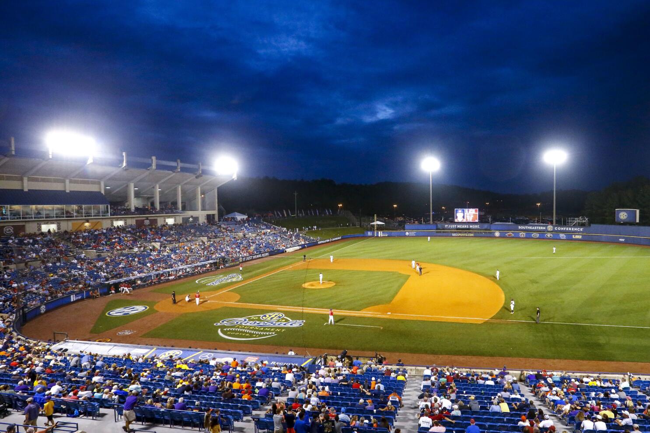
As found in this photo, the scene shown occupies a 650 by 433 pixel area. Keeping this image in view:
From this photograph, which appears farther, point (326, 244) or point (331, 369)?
point (326, 244)

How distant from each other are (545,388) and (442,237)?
6250 cm

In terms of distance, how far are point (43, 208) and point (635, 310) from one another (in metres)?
54.9

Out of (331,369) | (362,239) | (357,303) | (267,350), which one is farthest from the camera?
(362,239)

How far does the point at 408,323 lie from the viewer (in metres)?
24.0

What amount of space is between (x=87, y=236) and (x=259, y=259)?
68.5ft

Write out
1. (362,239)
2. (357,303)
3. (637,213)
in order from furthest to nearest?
1. (362,239)
2. (637,213)
3. (357,303)

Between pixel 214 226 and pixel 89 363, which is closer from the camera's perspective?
pixel 89 363

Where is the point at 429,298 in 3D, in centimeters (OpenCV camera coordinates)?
(831, 655, 2950)

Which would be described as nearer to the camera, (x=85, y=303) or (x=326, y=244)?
(x=85, y=303)

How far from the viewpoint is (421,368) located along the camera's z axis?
16578mm

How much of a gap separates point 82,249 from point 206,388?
34511mm

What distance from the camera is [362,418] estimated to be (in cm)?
900

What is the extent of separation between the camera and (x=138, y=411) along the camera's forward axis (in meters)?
9.78

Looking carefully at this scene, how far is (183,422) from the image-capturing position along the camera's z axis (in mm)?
9781

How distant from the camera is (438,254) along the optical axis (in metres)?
52.3

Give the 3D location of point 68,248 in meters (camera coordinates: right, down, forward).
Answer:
(-25.92, 3.22, 37.34)

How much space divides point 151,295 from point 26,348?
15.6m

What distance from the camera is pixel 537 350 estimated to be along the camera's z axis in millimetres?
19297

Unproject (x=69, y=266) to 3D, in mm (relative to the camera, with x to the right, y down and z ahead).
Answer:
(-23500, 4624, 34031)

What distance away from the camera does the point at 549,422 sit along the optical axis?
8719 millimetres

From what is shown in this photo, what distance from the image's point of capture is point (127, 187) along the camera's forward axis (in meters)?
53.1

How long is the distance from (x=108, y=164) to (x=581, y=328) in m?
49.7
